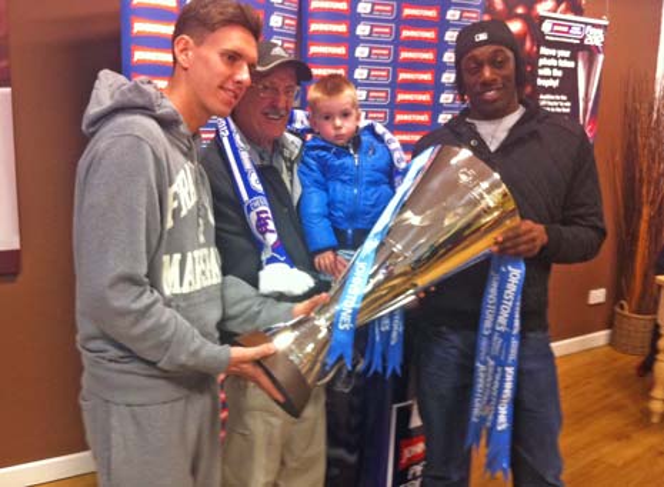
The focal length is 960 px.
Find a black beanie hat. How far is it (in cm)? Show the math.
Location: (487, 39)
Opposite edges: (457, 43), (520, 50)
Apparent size = √((520 - 457)² + (50 - 43)²) = 63 px
Real size ≈ 17.5 cm
Distance from the camera = focal length × real size / apparent size = 960 × 17.5 / 63 = 266.7 cm
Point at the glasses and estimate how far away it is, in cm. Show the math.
Location: (276, 92)
Opposite edges: (252, 86), (299, 93)
Apparent size = √((299 - 252)² + (93 - 86)²) = 48 px
Real size ≈ 12.4 cm
Distance from the camera = focal length × real size / apparent size = 960 × 12.4 / 48 = 248.0 cm
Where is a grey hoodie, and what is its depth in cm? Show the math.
Location: (149, 253)
Opposite edges: (120, 76), (169, 399)
Apparent size = √((169 - 120)² + (399 - 76)²) = 327 px
Real size ≈ 72.3 cm
Distance from the camera = focal length × real size / apparent size = 960 × 72.3 / 327 = 212.3 cm
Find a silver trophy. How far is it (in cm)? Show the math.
Location: (400, 263)
Opposite edges: (272, 380), (494, 172)
Apparent size = √((494 - 272)² + (380 - 172)²) = 304 px
Real size ≈ 74.0 cm
Distance from the camera = focal length × real size / apparent size = 960 × 74.0 / 304 = 233.7 cm
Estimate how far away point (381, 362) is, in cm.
270.2
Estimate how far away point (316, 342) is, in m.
2.271
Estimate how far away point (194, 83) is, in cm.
223.5
